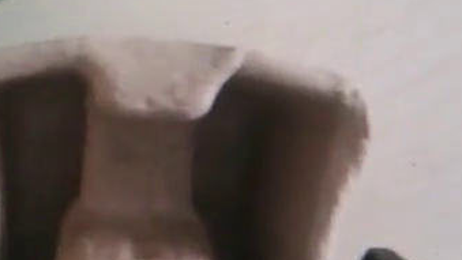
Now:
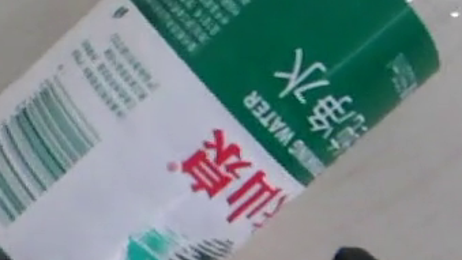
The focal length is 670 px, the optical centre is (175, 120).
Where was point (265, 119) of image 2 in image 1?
out of view
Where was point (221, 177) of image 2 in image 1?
out of view
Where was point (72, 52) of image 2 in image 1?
out of view
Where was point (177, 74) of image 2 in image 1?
out of view
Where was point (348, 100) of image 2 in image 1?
out of view
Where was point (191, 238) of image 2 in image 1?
out of view
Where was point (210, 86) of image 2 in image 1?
out of view
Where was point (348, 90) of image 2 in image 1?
out of view
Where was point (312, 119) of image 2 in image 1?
out of view
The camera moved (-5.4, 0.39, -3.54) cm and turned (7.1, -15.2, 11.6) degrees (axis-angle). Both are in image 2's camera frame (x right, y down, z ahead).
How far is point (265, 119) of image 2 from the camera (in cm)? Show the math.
Match in image 1: out of view, so can't triangulate
Depth ≈ 12.7 cm
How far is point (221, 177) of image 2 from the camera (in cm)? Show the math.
Match in image 1: out of view, so can't triangulate
Depth ≈ 13.0 cm
